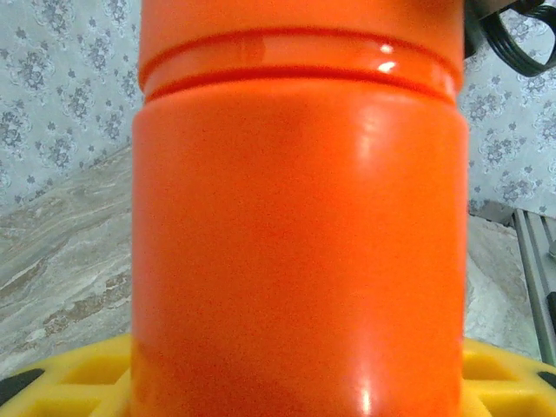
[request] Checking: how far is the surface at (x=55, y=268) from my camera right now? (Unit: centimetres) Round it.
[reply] 41 centimetres
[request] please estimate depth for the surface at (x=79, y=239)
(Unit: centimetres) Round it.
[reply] 45 centimetres
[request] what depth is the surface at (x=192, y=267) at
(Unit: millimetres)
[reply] 48 millimetres
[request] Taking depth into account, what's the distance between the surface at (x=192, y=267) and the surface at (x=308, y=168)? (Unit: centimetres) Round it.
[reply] 2 centimetres
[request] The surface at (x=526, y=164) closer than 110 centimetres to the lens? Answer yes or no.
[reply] yes
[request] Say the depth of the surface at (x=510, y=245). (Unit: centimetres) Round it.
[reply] 55 centimetres
